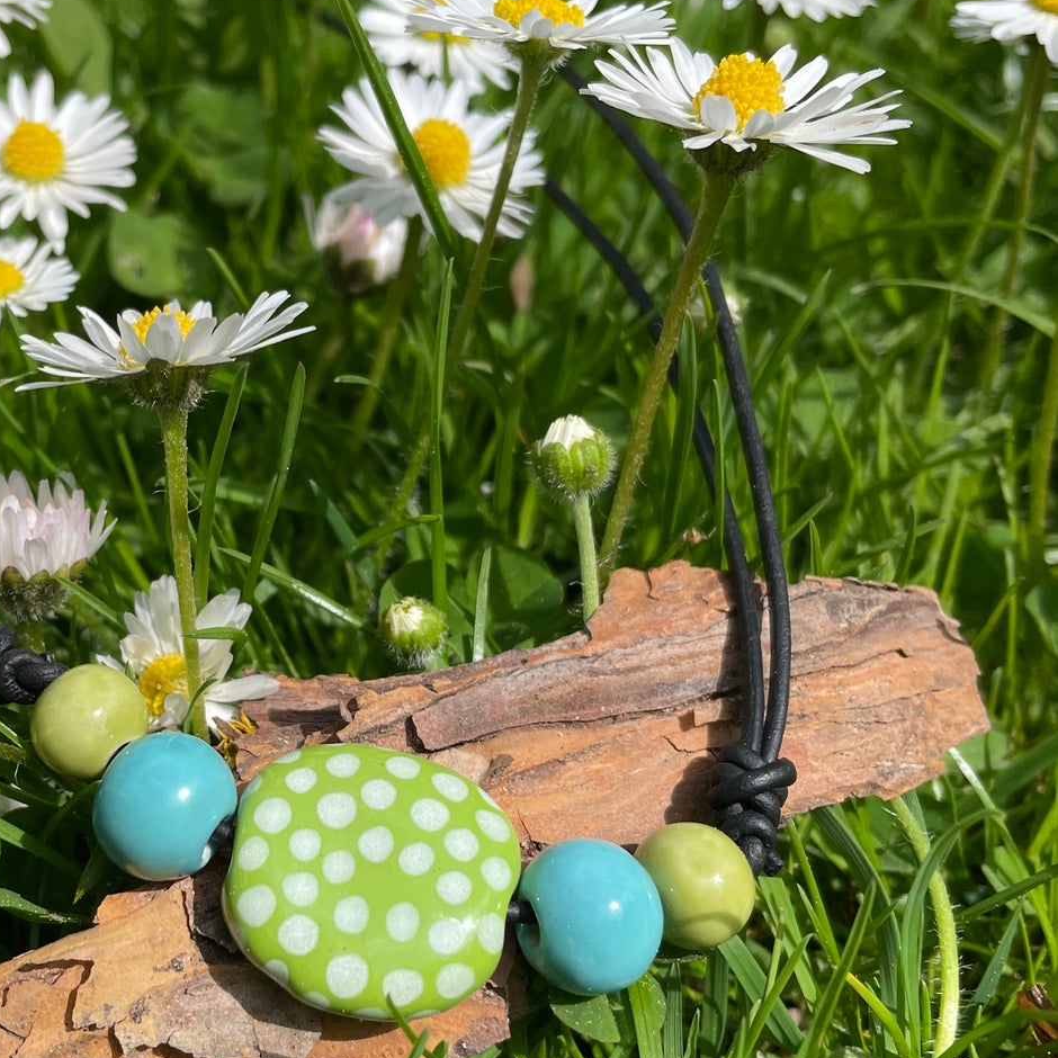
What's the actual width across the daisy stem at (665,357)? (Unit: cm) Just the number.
0.2
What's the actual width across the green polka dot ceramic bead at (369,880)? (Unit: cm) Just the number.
2.2
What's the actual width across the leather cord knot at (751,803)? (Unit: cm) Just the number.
0.6
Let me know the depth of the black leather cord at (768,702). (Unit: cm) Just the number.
18.2
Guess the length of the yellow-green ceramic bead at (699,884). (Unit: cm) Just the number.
1.0
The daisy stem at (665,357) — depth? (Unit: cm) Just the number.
18.7
